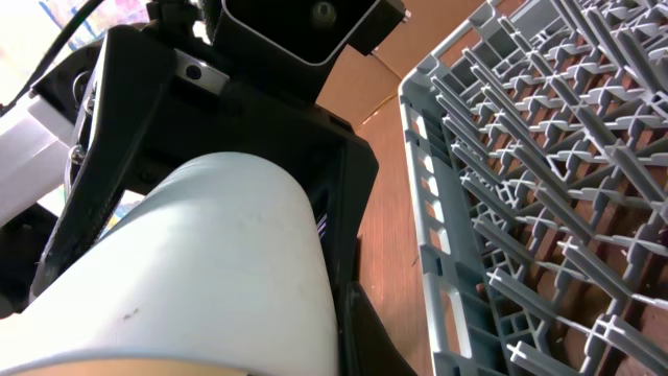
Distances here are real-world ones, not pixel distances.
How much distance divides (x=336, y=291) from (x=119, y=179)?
6.6 centimetres

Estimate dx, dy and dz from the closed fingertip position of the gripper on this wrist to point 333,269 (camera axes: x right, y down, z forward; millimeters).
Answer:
(1, -8, 15)

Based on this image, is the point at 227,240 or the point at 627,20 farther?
the point at 627,20

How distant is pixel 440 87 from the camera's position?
0.488 meters

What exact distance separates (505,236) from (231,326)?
297 mm

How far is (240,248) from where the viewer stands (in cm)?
7.1

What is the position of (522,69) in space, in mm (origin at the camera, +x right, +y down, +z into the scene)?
(265, -163, 466)

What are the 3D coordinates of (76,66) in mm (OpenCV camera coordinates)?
(-139, -66, 184)

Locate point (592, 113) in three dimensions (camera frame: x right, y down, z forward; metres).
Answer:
(0.204, -0.058, 0.262)

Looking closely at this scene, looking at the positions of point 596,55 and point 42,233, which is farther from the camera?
point 596,55

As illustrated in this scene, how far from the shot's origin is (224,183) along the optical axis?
0.093 m

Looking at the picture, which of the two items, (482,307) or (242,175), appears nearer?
(242,175)

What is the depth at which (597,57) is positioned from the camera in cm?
37.2

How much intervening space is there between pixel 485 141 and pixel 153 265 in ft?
1.569

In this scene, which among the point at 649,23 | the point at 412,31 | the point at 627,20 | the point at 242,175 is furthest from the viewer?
the point at 412,31

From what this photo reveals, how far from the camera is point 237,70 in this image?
0.134 metres

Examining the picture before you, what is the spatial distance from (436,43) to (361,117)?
0.769 feet

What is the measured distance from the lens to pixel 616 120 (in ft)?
1.007

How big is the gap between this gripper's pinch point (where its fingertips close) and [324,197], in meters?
0.055

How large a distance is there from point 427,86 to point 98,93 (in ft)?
1.701

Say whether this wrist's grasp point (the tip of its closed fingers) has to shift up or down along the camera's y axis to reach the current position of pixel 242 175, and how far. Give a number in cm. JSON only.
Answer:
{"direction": "up", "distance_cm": 3.8}

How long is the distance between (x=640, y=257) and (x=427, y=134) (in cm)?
28.5

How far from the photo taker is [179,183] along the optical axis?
0.305ft

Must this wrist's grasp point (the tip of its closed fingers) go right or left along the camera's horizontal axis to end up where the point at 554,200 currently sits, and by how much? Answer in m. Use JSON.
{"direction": "right", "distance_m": 0.171}

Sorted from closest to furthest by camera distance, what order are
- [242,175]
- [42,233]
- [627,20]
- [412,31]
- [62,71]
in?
1. [242,175]
2. [62,71]
3. [42,233]
4. [627,20]
5. [412,31]

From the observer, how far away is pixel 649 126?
0.291 m

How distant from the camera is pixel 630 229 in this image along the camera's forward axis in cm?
26.6
